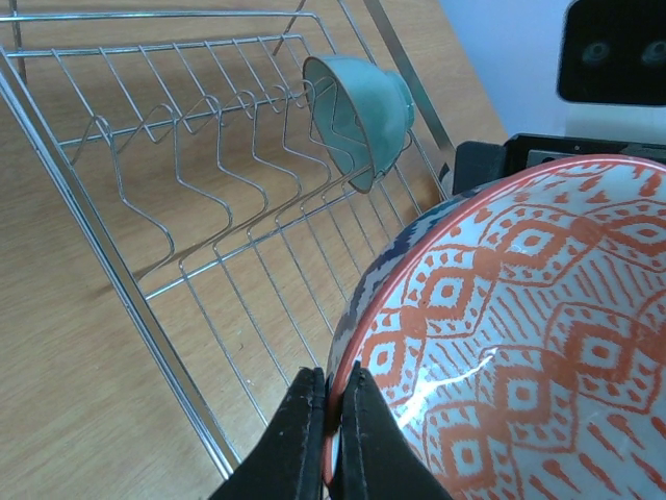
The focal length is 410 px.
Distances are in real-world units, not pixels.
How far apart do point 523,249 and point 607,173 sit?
0.119 feet

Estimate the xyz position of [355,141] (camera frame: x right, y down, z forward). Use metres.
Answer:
(0.022, -0.093, 0.357)

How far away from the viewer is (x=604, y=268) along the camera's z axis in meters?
0.128

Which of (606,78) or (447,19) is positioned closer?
(606,78)

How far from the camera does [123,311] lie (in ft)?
0.886

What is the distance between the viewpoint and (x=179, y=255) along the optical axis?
304 millimetres

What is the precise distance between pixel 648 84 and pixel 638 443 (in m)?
0.126

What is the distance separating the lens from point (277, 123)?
0.402 meters

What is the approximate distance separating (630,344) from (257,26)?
431 millimetres

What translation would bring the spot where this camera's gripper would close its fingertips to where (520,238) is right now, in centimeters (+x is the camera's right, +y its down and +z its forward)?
(5.9, -3.7, 3.1)

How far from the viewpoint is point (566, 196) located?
0.112 metres

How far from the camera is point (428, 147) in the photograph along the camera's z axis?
56.1 centimetres

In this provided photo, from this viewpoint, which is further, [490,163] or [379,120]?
[379,120]

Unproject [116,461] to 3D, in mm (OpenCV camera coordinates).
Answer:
(-129, 130, 244)

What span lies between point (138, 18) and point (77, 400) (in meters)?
0.302

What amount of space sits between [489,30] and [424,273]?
77.5 cm

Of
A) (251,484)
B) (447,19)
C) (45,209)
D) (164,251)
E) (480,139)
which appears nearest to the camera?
(251,484)

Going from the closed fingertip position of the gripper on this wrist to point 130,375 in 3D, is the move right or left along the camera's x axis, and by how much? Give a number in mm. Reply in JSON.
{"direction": "left", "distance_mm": 130}

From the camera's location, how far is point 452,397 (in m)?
0.137

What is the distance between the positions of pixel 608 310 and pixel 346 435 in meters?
0.111

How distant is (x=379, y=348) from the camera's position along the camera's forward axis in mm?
120

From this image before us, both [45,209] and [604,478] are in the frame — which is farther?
[45,209]

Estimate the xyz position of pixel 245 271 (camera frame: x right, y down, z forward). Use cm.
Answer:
(-6.9, 2.0, 33.4)

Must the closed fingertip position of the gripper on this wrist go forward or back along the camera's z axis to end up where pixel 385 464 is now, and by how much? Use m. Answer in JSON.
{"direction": "back", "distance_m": 0.041}

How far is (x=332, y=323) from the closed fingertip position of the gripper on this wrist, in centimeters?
28.1

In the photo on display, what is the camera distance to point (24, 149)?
0.857ft

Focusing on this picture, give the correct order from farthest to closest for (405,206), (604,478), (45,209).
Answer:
1. (405,206)
2. (45,209)
3. (604,478)
